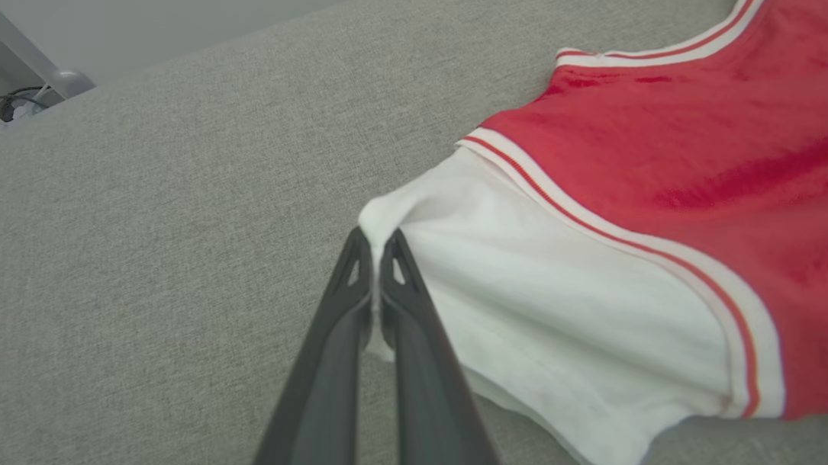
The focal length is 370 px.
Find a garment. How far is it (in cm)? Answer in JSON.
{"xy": [626, 222], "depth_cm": 14.2}
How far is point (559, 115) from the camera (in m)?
0.173
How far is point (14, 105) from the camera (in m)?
0.806
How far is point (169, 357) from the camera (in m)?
0.162
